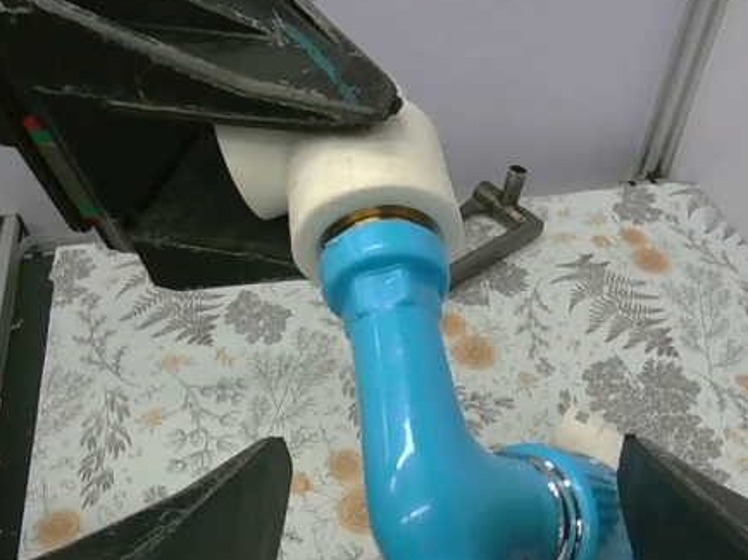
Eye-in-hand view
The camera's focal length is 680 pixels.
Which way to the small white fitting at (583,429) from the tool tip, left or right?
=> My answer: right.
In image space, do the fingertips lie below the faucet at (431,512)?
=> No.
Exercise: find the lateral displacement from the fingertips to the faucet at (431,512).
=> Something like 3 mm left.
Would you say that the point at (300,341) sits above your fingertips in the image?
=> Yes.
